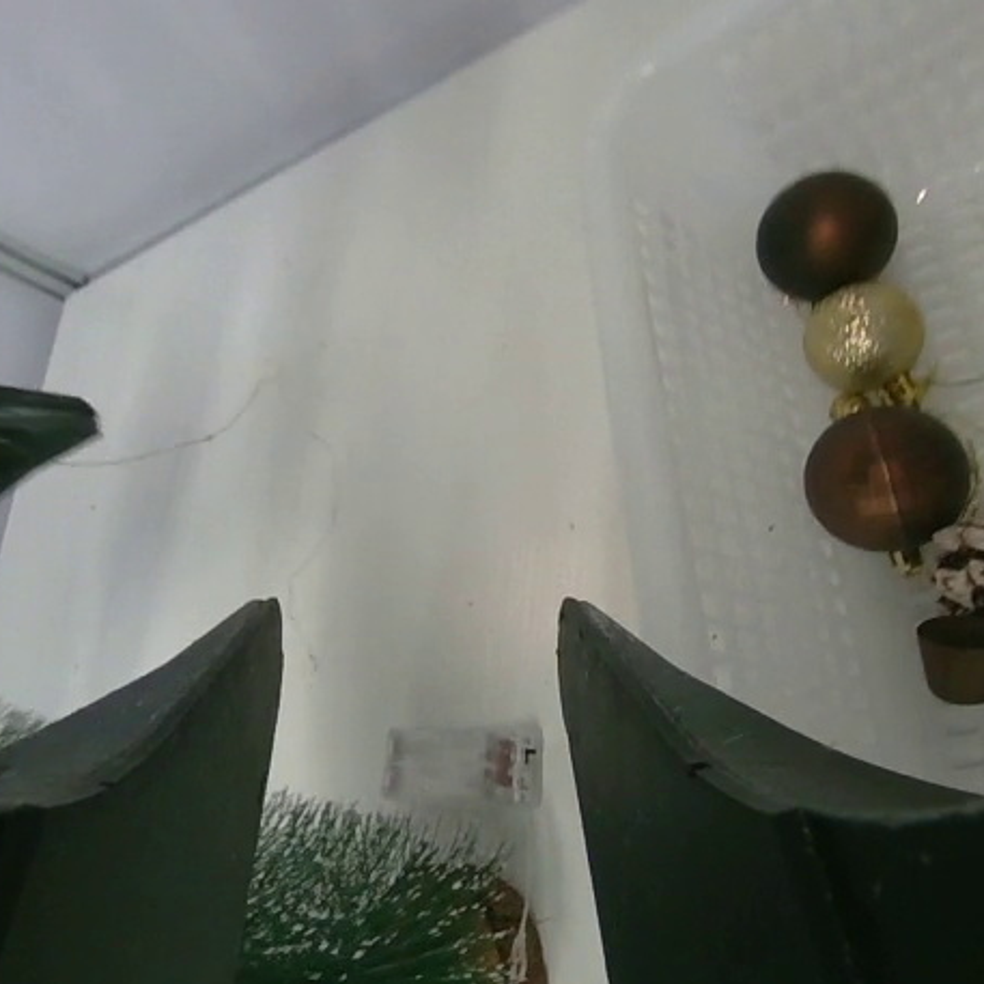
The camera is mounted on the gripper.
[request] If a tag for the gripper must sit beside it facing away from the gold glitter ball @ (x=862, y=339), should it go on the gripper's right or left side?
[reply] left
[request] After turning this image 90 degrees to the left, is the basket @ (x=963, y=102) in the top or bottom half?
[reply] top
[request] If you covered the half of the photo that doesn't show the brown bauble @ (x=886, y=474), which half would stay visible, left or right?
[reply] right
